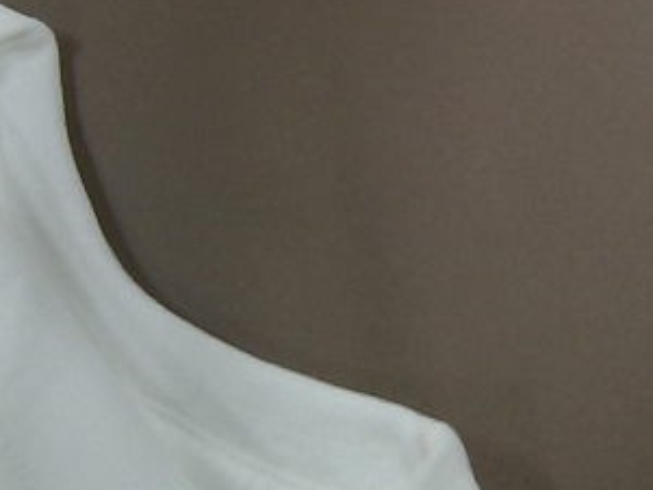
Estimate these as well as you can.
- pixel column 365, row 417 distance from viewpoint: 0.185 metres.
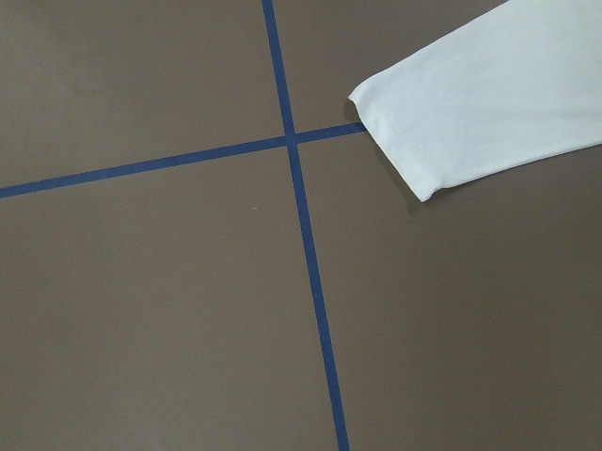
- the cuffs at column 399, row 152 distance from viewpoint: 0.419 metres.
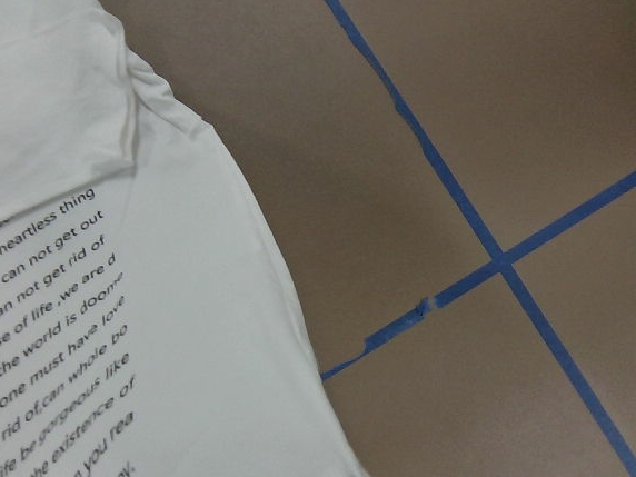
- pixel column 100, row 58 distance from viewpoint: 0.391 metres.
